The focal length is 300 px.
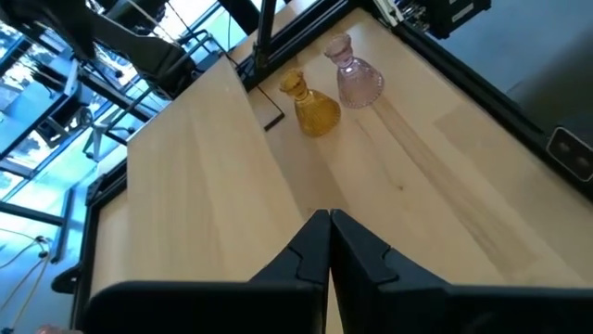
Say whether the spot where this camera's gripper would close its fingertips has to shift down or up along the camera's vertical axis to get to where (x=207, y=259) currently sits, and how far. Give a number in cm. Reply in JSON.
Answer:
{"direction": "down", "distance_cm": 5.9}

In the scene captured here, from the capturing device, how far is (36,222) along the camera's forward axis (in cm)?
287.2

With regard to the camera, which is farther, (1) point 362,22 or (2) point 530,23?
(2) point 530,23

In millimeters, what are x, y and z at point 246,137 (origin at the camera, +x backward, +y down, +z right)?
(-307, -33, -54)

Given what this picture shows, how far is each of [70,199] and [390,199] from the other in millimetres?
3409

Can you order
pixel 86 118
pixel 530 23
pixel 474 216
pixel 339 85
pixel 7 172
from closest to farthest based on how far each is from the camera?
pixel 474 216 < pixel 339 85 < pixel 530 23 < pixel 86 118 < pixel 7 172

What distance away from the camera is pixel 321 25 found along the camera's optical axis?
1.833 feet

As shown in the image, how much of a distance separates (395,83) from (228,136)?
0.256 m

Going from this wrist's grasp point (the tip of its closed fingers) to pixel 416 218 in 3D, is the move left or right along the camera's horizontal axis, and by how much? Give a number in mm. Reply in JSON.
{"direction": "right", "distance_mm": 119}

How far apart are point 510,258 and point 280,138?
34.5 cm

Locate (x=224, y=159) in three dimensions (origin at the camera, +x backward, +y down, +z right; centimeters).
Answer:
(-31.1, -1.1, -7.7)

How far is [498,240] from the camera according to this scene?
281 mm

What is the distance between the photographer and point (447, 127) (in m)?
0.360

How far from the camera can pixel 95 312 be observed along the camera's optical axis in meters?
0.036

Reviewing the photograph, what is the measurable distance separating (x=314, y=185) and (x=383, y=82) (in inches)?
7.16

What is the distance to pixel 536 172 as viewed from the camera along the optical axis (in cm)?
29.2

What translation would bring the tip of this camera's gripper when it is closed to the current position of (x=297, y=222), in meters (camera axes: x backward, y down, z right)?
(-0.121, 0.021, -0.011)

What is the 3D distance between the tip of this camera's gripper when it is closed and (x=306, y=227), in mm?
24

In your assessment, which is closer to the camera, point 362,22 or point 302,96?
point 302,96

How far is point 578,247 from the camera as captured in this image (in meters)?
0.252

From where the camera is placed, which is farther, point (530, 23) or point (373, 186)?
point (530, 23)

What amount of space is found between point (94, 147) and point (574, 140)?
11.757ft

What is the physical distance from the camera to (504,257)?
27.4 centimetres

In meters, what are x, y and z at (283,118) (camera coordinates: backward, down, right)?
(-0.516, -0.089, -0.028)

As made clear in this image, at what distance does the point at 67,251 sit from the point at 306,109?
288.5cm

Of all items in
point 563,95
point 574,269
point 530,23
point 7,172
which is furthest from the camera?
point 7,172

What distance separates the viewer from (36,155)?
3.239 meters
